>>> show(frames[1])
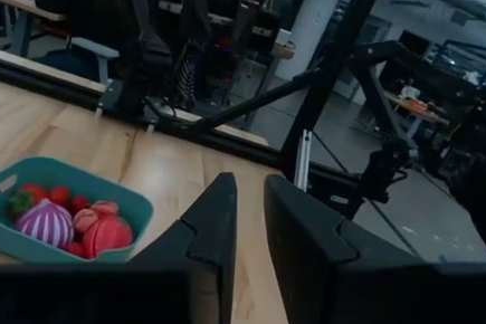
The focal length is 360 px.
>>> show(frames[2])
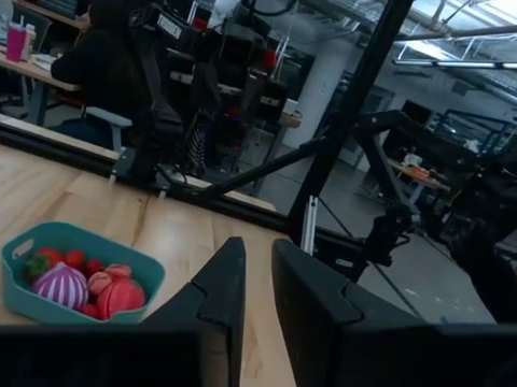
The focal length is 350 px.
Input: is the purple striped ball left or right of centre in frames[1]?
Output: Left
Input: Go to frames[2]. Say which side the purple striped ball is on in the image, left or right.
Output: Left
